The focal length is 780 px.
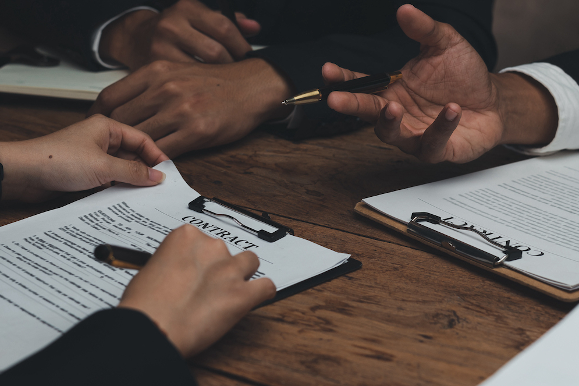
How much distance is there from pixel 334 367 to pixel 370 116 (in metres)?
0.39

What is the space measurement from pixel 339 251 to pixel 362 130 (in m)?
0.39

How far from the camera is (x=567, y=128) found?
997 millimetres

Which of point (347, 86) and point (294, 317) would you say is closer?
point (294, 317)

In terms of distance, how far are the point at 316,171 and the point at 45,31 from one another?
1211mm

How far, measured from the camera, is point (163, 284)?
0.62m

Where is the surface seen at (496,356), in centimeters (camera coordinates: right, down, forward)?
(16, 13, 63)

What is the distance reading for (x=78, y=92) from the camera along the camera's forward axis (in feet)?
3.83

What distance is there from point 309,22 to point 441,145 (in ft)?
2.56

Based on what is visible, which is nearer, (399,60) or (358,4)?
(399,60)

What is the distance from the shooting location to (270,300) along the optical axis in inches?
27.3

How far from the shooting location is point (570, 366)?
581mm

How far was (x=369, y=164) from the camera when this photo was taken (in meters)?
1.02

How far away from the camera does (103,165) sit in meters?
0.88

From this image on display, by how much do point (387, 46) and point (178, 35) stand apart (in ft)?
1.09

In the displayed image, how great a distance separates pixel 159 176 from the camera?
0.90 metres

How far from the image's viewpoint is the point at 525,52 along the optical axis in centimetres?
332

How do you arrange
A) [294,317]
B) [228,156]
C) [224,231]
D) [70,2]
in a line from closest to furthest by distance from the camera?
[294,317] → [224,231] → [228,156] → [70,2]

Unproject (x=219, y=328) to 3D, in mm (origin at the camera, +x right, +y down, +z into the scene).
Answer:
(-55, 105, 612)

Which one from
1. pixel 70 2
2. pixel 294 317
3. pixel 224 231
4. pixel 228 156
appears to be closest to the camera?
pixel 294 317

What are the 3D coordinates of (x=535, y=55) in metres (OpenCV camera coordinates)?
(1.04, -0.58, 3.31)

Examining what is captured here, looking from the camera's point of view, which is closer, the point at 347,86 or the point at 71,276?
the point at 71,276

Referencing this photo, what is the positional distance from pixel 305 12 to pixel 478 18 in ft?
1.19
